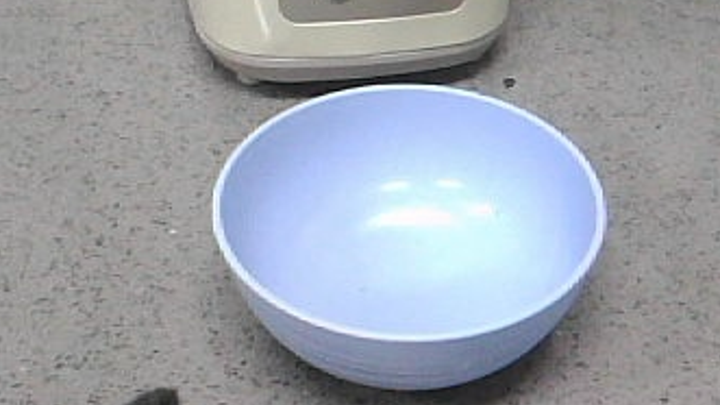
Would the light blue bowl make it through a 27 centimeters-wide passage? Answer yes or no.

Yes

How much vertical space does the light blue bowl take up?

I'd say 5.6 centimeters.

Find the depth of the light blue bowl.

The light blue bowl sits about 41.4 centimeters away.

